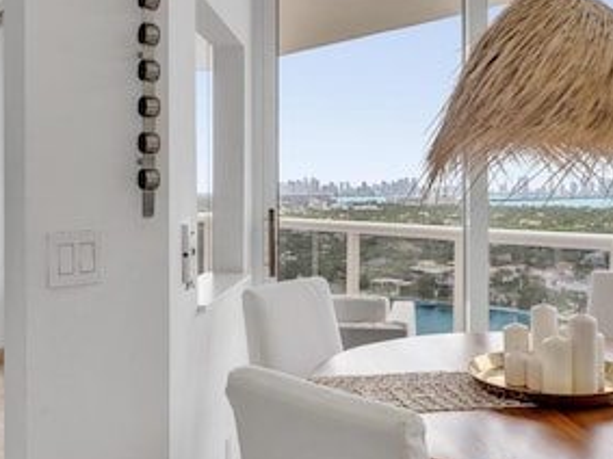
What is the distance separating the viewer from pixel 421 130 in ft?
10.2

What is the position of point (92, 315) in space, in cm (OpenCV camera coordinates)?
(-46, 18, 165)

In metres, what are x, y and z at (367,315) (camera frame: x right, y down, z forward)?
(0.26, 0.36, 3.13)

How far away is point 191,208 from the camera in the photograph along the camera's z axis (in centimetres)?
205

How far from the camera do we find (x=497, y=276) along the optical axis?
3.10 meters

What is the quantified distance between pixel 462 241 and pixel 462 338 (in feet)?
2.72

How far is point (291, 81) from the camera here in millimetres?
3154

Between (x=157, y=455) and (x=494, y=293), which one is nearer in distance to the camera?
(x=157, y=455)

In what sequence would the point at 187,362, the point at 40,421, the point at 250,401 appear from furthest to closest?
the point at 187,362
the point at 40,421
the point at 250,401

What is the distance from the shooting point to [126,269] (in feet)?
5.57

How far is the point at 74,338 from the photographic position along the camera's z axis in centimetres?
163

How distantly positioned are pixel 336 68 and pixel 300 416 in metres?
2.28

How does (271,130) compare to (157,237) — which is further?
(271,130)

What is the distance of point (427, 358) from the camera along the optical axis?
81.9 inches

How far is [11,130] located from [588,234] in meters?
2.32

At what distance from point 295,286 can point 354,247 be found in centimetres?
90

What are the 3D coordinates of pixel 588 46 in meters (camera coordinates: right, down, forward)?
(0.61, -0.40, 1.57)

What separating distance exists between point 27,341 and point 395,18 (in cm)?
215

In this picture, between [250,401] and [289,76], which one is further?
[289,76]

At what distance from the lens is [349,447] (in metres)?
1.05

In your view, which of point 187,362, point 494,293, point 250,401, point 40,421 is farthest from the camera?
point 494,293

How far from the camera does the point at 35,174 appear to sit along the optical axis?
61.3 inches

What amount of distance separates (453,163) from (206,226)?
5.21ft
